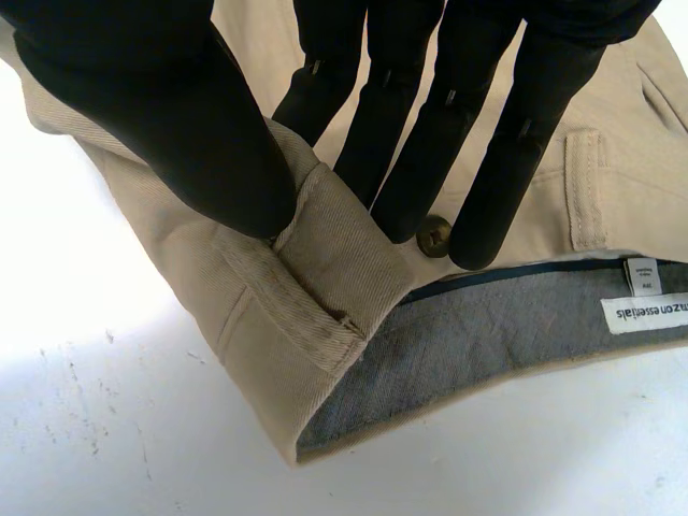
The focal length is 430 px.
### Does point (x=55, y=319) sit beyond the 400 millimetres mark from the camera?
No

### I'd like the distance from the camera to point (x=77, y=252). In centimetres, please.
~17.5 centimetres

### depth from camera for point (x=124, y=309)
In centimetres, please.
~17.2 centimetres

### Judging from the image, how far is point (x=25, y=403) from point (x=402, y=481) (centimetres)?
~14.9 centimetres

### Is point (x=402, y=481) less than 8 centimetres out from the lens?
No

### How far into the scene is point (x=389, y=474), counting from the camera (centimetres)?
~17.0 centimetres

